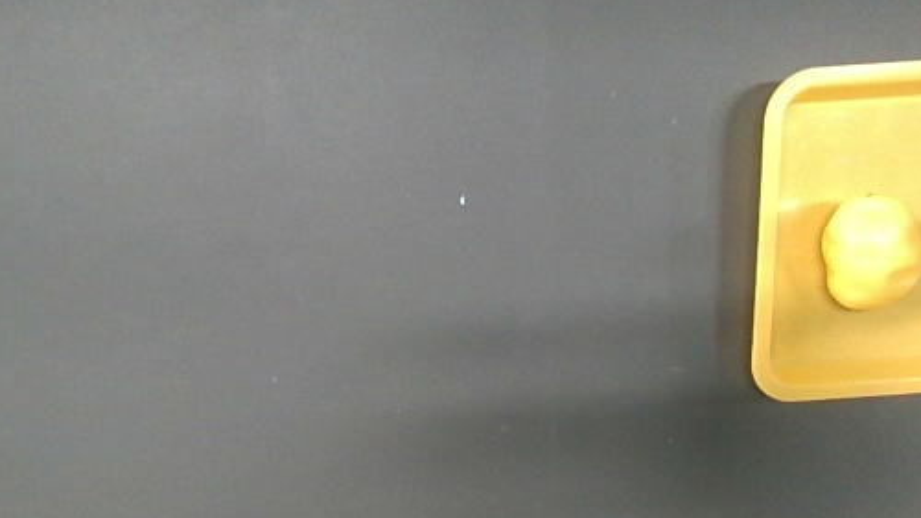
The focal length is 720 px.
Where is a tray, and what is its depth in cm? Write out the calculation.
Position in the image: (886, 128)
Edge pixels: (869, 65), (869, 395)
Size in the image = 395 - 65 = 330 px
True size ≈ 26.8 cm
Distance = focal length × true size / size in the image = 720 × 26.8 / 330 = 58.5 cm
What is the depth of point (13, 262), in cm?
59.1
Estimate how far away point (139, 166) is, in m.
0.572
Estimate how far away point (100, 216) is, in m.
0.582
